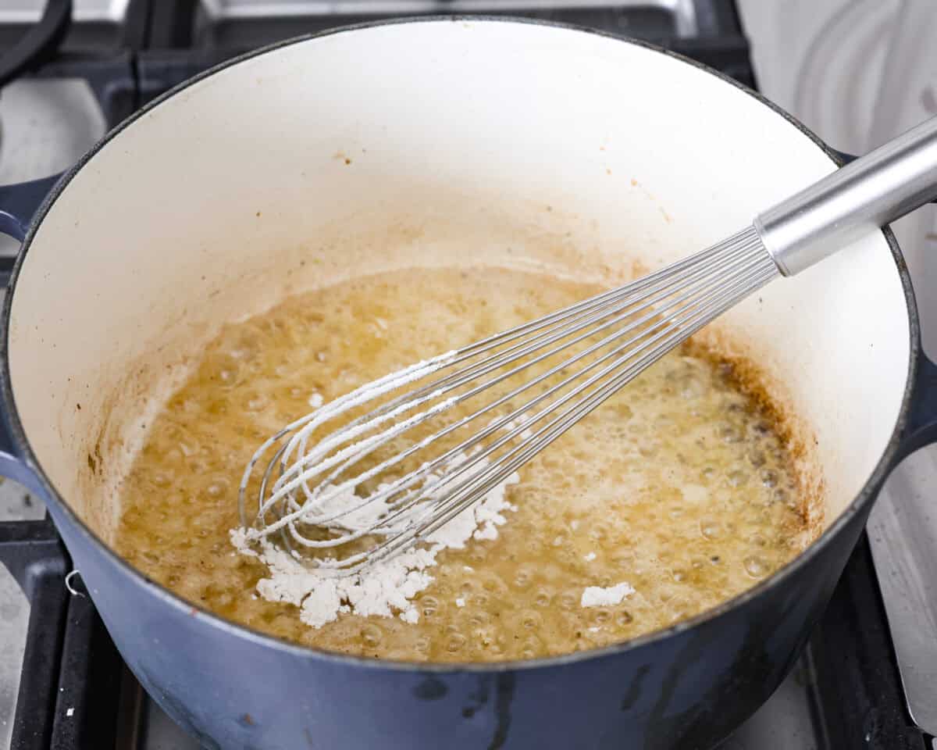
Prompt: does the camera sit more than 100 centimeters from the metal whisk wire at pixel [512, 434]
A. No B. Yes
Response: A

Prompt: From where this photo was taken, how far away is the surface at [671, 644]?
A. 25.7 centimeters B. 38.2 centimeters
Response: B

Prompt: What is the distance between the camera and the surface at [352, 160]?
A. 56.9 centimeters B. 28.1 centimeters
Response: A

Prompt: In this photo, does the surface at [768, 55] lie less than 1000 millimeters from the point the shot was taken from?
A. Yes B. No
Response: A

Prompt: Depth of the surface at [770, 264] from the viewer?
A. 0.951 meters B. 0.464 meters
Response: B

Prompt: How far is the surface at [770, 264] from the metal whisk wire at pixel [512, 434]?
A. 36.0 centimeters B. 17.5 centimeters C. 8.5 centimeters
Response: C

